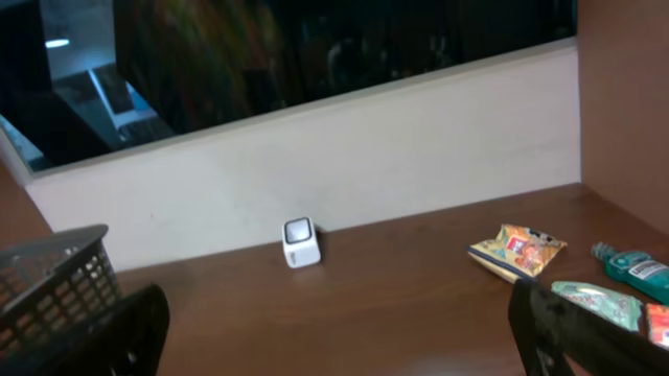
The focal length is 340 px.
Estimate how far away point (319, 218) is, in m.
1.022
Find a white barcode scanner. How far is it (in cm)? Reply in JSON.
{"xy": [300, 250], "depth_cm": 87.9}
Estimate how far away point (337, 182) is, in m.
0.975
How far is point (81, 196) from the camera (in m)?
1.035
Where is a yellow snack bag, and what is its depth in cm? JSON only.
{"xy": [516, 255], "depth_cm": 66.2}
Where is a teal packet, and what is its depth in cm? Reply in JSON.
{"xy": [612, 304], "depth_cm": 53.0}
